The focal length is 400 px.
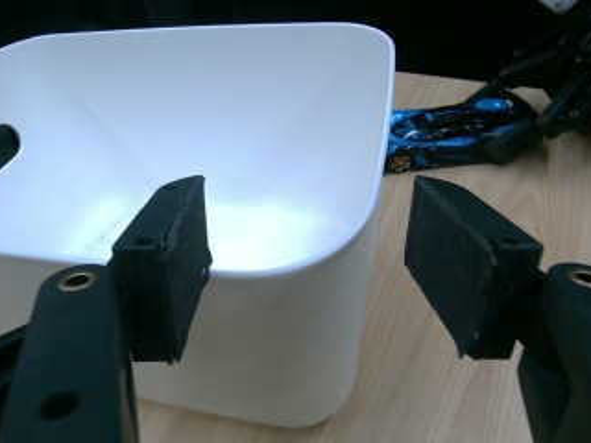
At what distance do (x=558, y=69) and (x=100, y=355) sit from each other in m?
0.41

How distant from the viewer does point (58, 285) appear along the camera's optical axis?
0.230ft

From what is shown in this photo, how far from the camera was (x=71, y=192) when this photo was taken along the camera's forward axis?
316 millimetres

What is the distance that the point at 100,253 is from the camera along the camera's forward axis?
0.971 ft

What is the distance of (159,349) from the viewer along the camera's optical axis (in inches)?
3.18

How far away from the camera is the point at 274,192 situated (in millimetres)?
318

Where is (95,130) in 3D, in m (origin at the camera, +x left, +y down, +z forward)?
(0.163, -0.074, 0.319)

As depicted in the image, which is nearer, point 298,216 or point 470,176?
point 298,216

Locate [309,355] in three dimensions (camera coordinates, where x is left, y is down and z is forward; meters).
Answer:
(-0.005, 0.050, 0.151)

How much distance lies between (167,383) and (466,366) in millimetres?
167

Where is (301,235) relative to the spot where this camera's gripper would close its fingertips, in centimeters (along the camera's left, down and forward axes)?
(-0.3, 1.5, 19.0)

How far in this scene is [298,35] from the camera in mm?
263

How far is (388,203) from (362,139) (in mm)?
84

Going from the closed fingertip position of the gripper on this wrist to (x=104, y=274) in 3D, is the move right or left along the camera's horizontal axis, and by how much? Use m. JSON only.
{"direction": "left", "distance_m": 0.037}

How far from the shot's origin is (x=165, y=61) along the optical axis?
286mm

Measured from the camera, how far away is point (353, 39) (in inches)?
9.81

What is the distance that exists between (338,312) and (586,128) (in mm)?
275

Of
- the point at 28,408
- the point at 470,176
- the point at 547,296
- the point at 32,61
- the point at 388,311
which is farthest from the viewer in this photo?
the point at 470,176

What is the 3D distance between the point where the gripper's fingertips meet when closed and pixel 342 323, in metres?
0.06

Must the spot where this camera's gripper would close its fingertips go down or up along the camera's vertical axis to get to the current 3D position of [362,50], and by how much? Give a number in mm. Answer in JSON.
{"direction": "up", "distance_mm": 101}

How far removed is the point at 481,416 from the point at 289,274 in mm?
173

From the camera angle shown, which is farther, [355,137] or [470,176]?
[470,176]

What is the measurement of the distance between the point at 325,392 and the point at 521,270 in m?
0.13

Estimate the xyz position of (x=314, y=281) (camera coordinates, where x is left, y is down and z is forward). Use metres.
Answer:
(-0.005, 0.017, 0.114)

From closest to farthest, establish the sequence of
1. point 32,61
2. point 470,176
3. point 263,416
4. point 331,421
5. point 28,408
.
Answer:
point 28,408, point 263,416, point 331,421, point 32,61, point 470,176

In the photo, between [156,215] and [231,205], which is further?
[231,205]

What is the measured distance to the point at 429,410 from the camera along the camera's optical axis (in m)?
0.22
